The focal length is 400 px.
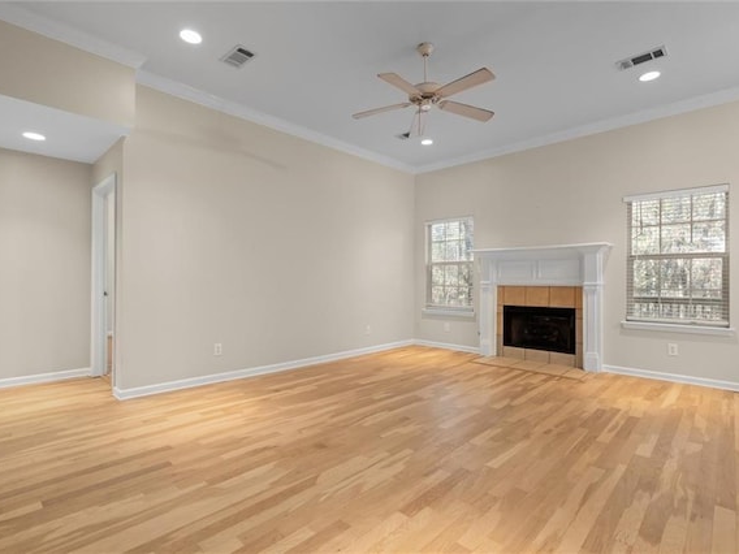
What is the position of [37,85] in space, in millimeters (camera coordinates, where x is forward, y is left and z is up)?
(3089, 2661, 1535)

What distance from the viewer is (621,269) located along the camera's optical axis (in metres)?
5.08

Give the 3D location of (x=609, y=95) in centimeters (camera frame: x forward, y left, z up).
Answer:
(443, -264, 200)

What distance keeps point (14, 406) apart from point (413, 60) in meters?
4.88

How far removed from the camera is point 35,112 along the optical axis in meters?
3.23

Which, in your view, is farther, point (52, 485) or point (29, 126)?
point (29, 126)

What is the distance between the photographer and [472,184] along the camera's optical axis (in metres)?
6.49

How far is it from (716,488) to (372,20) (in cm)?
383

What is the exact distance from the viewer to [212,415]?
340 cm

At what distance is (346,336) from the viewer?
6.02 metres

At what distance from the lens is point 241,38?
10.9ft

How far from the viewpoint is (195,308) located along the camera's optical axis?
4289 millimetres

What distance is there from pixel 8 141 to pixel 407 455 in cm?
484

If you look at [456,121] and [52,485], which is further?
[456,121]

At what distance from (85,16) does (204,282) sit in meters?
2.52

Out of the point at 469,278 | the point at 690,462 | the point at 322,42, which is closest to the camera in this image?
the point at 690,462

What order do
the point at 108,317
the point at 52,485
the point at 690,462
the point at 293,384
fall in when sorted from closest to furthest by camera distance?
1. the point at 52,485
2. the point at 690,462
3. the point at 293,384
4. the point at 108,317

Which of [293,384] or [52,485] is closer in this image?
[52,485]

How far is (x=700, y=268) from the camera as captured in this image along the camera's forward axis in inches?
181

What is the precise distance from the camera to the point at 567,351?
5510mm

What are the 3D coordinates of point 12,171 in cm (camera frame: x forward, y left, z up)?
(417, 387, 115)

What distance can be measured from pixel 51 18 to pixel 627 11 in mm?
4431

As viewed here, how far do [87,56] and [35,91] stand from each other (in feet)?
1.79
